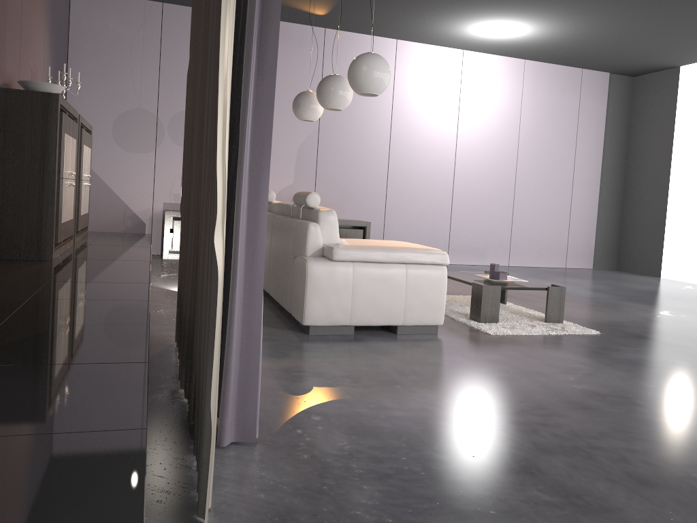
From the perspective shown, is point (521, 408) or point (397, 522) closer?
point (397, 522)

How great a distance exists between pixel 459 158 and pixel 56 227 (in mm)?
5771

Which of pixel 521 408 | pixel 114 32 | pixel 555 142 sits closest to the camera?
pixel 521 408

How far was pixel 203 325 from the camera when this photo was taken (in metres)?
1.70

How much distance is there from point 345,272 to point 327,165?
444 centimetres

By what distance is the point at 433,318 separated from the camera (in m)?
3.81

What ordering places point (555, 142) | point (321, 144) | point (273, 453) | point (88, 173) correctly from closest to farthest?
1. point (273, 453)
2. point (88, 173)
3. point (321, 144)
4. point (555, 142)

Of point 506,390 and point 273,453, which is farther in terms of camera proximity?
point 506,390

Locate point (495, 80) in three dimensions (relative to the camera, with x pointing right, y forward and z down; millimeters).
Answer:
(2094, 8569, -2145)

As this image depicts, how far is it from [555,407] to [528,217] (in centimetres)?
665

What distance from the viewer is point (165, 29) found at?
717 centimetres

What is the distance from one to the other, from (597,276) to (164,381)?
701 cm

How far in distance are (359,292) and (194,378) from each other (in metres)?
1.67

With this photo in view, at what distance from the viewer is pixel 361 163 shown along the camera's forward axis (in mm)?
8033

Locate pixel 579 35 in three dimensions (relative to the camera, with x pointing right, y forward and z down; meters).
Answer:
(2.82, 7.36, -2.39)

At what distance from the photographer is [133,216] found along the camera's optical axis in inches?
283

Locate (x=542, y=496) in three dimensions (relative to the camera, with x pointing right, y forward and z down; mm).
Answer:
(564, 1750, 767)

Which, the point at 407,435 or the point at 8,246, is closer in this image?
the point at 407,435

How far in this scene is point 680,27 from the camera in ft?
22.3

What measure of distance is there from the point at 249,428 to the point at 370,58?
2.84 meters

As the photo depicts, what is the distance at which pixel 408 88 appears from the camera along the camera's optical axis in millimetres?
8166

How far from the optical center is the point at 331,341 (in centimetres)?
347

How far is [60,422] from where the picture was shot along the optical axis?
4.27 feet
